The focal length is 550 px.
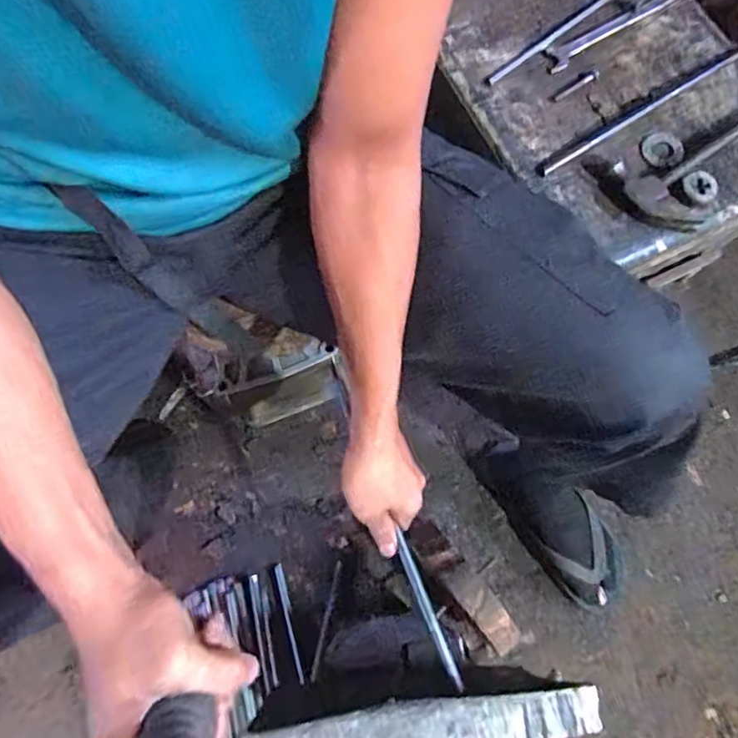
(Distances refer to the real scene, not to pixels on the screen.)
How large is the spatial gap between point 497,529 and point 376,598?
0.678 ft

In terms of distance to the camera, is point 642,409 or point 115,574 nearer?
point 115,574

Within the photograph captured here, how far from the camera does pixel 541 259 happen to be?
403 mm

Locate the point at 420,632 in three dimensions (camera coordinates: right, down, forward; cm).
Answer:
(6.5, 32.0, 69.5)

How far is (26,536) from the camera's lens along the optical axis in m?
0.336

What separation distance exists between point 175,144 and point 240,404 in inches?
22.30

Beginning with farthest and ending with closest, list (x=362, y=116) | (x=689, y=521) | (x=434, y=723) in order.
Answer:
(x=689, y=521) > (x=434, y=723) > (x=362, y=116)

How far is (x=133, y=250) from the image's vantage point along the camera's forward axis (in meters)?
0.418

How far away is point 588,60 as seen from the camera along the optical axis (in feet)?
1.998

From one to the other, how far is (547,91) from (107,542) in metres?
0.601

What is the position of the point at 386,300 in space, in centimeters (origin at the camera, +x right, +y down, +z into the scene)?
(1.5, -5.4, 42.6)

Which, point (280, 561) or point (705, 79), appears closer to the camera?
point (705, 79)

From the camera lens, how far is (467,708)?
48.9cm

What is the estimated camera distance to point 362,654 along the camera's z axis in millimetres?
699

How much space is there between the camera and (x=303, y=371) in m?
0.775

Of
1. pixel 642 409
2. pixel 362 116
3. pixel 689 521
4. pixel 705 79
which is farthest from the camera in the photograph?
pixel 689 521

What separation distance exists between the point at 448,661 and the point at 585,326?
336 millimetres

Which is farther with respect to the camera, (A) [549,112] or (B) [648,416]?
(A) [549,112]

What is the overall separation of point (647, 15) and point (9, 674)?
47.63 inches

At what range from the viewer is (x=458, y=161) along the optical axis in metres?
0.434

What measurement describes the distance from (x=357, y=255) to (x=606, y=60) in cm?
44.6

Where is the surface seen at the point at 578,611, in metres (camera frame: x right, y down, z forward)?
(0.308, 0.351, 0.808)

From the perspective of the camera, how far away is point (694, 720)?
0.785 m
